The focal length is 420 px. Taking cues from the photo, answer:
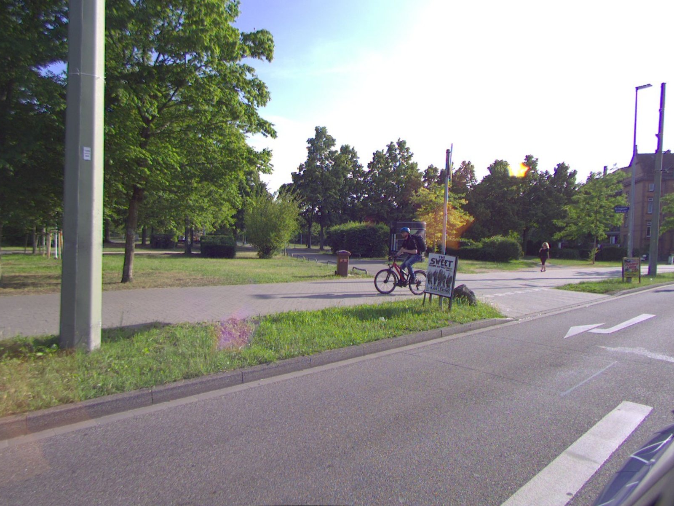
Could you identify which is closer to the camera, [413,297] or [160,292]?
[160,292]

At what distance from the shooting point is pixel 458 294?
10.3 metres

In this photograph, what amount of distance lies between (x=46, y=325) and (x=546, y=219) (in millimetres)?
59807

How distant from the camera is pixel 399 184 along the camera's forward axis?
5181 centimetres

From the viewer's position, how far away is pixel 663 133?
26.0 meters

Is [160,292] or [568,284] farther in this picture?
[568,284]

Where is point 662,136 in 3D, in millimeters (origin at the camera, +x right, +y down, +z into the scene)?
(19182, -6619, 26094)

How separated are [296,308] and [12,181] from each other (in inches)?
260

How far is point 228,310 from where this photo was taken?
25.0 ft

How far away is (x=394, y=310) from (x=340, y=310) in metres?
1.21

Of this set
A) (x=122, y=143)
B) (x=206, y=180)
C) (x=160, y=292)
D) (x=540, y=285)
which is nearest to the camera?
(x=122, y=143)

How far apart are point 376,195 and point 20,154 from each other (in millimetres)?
43627

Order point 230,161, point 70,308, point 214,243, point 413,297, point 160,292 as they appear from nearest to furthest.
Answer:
point 70,308, point 160,292, point 413,297, point 230,161, point 214,243

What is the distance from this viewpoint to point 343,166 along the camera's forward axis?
49481 mm

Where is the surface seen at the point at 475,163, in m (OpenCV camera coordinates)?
(17.78, -11.15, 55.33)

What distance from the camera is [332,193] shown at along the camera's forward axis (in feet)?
163

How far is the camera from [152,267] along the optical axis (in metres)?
16.3

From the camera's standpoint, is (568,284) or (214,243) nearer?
(568,284)

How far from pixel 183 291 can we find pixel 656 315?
11.1 m

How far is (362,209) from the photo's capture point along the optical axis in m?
58.7

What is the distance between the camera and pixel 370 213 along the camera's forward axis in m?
52.5

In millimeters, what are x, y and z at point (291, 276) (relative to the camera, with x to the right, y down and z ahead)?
(-1509, 740, 13601)

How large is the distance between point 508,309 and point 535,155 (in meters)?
54.5
